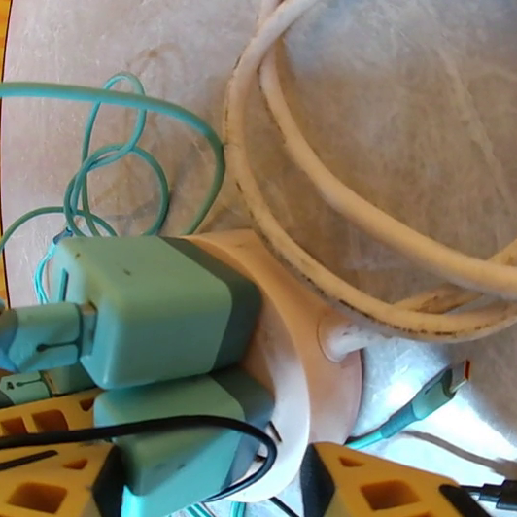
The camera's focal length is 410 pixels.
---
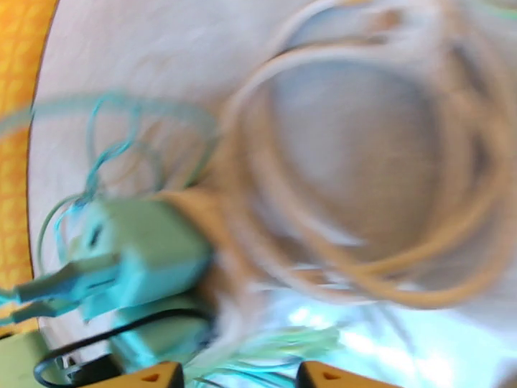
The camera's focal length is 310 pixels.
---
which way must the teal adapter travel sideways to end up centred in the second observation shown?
right

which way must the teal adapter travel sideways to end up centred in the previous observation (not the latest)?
right

